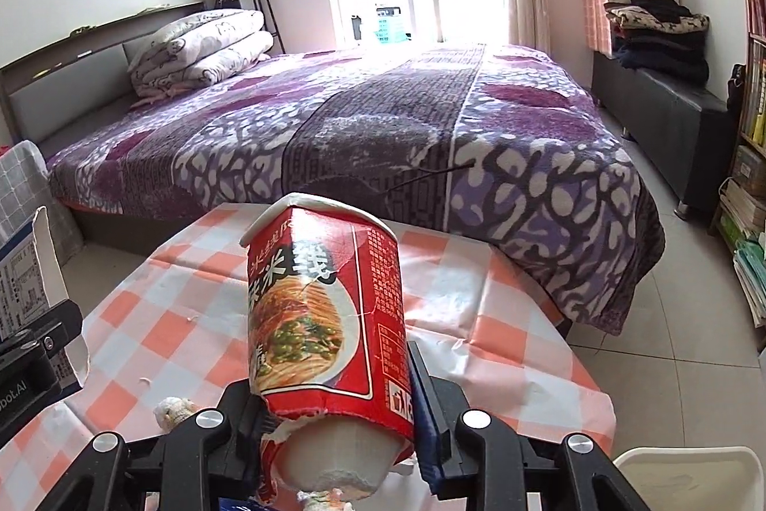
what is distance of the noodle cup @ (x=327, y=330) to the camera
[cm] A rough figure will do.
Its depth is about 9 centimetres.
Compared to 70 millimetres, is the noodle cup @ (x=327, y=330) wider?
no
